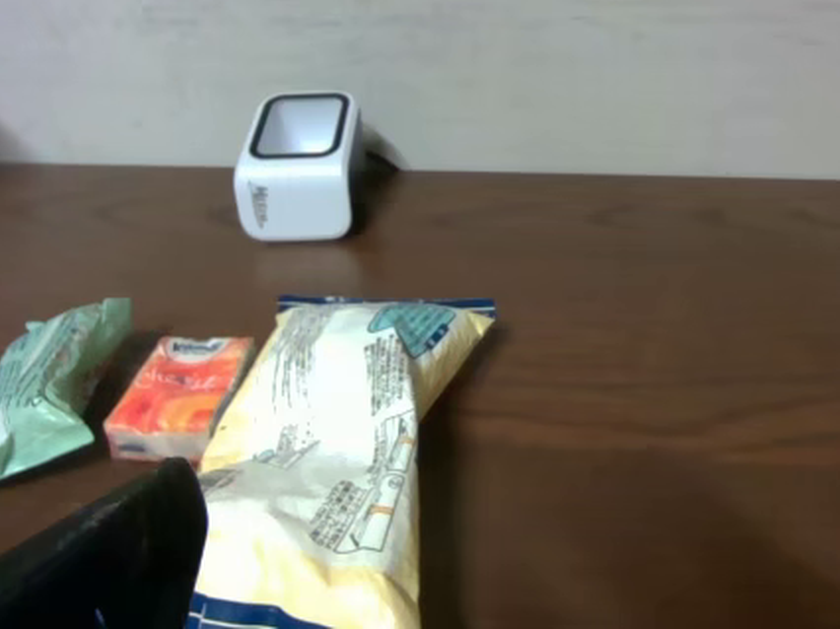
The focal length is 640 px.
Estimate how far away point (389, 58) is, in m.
0.575
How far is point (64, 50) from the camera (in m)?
0.603
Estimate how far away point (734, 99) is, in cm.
56.2
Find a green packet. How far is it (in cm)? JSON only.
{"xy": [22, 428], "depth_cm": 29.8}
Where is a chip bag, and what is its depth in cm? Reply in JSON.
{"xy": [308, 464], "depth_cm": 26.2}
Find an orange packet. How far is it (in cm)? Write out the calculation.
Pixel: (190, 373)
Opposite edges: (142, 459), (203, 340)
Size in pixels = √((203 - 142)² + (459 - 340)²) = 134 px
Actual size ≈ 7.0 cm
Distance = focal length · actual size / size in pixels = 640 · 7.0 / 134 = 33.4 cm
